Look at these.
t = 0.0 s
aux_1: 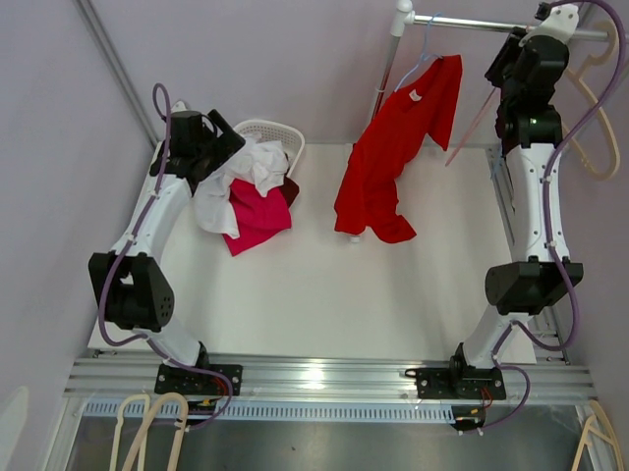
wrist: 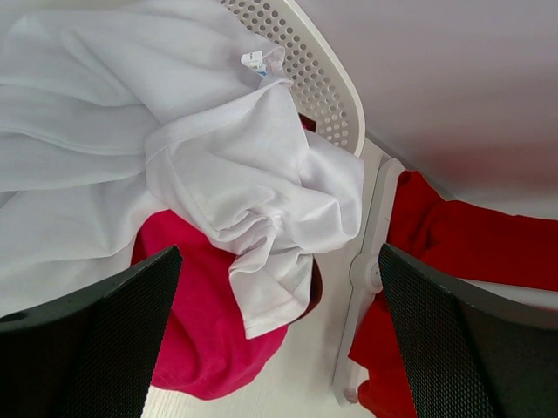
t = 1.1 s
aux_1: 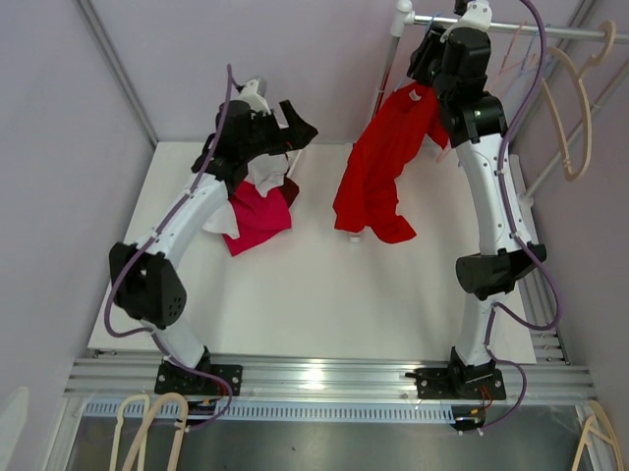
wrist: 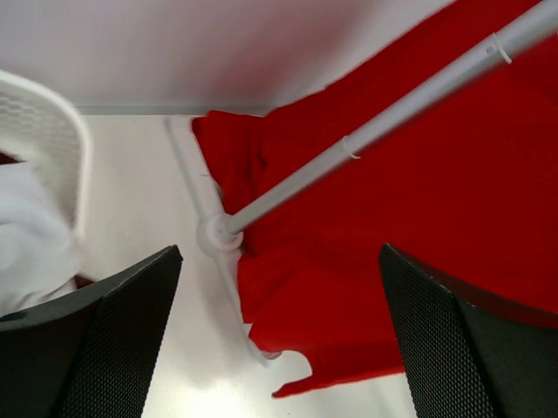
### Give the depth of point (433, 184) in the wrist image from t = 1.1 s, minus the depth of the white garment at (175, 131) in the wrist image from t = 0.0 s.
10.2 cm.

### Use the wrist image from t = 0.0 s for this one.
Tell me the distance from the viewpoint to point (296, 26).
37.6 cm.

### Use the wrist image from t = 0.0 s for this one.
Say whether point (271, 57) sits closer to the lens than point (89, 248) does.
No.

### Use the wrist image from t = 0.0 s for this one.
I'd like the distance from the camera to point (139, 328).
10.9 cm.

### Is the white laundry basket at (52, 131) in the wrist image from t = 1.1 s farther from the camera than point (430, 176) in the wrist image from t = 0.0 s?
No.

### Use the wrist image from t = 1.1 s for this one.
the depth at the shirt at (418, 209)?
32.7 cm.

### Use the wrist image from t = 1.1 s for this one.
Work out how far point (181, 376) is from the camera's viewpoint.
39.4 cm.

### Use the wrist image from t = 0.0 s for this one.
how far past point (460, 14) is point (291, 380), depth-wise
11.7 cm.

